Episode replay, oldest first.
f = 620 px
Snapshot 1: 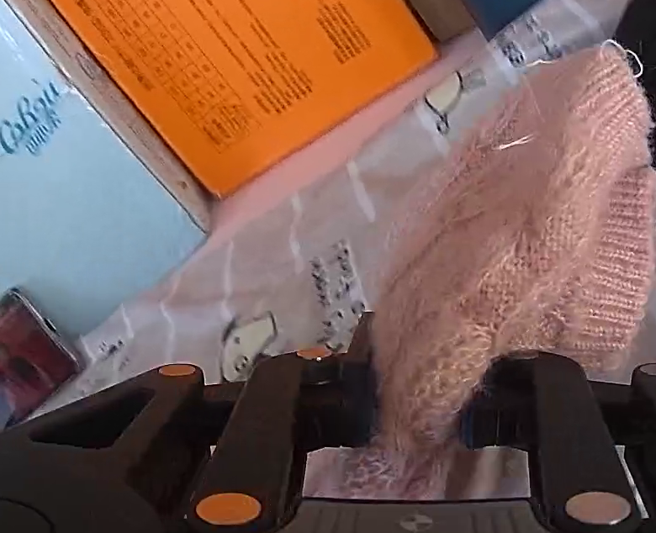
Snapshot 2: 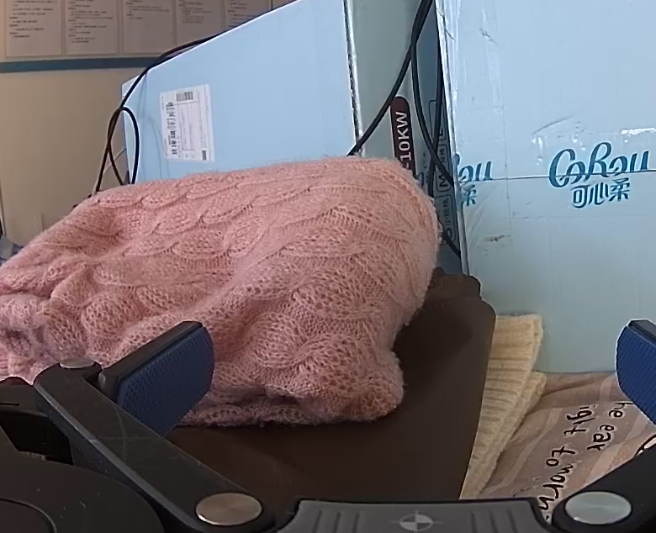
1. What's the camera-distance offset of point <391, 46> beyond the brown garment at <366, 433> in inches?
7.5 inches
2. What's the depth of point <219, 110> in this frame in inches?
21.9 inches
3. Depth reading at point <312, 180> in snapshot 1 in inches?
14.1 inches
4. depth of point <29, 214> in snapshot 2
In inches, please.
76.4 inches
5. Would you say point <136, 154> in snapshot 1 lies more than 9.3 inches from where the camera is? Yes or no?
yes
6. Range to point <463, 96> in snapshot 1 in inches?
11.3 inches
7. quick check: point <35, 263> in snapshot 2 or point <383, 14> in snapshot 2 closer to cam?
point <35, 263> in snapshot 2
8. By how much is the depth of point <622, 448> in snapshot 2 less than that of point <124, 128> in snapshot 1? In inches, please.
5.7 inches
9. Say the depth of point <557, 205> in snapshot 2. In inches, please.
12.2 inches
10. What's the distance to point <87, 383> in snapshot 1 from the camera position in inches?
14.8 inches
